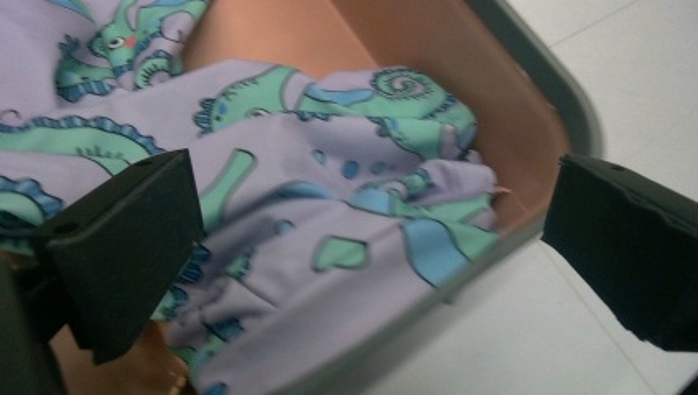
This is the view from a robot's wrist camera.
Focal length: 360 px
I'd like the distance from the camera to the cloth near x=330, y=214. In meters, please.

0.106

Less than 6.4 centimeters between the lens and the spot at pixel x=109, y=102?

No

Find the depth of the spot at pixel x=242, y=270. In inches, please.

4.0

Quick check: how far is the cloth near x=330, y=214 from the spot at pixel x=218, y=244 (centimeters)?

3.9

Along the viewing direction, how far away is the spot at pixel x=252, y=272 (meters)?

0.100

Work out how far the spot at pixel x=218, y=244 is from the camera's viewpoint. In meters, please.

0.114

